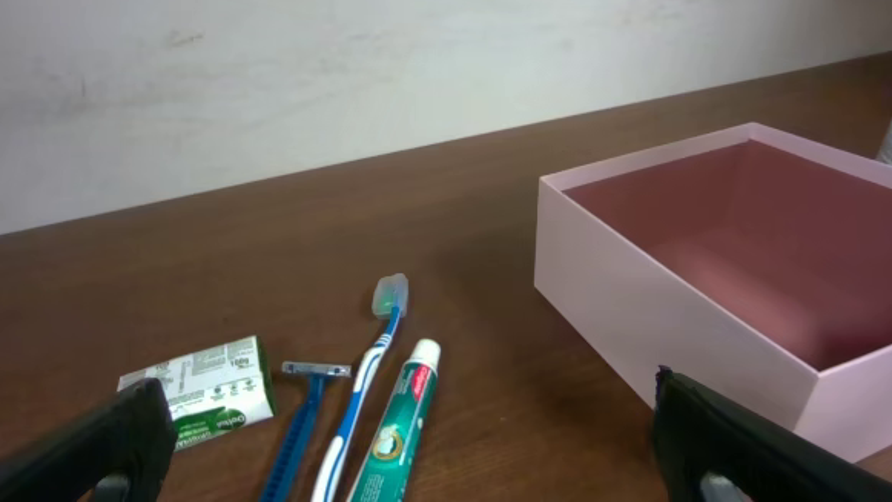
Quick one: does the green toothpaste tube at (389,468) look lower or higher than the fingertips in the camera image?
lower

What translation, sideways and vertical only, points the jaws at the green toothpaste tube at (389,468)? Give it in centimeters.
left by 1.2; down by 14.5

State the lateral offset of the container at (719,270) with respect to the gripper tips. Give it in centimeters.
right by 23.3

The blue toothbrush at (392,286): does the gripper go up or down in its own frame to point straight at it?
down

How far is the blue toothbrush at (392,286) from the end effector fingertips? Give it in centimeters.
28.3

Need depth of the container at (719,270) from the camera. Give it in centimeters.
37.9

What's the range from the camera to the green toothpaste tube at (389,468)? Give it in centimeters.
24.8

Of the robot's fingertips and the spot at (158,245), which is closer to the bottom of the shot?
the robot's fingertips

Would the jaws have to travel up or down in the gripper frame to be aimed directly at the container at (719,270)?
down

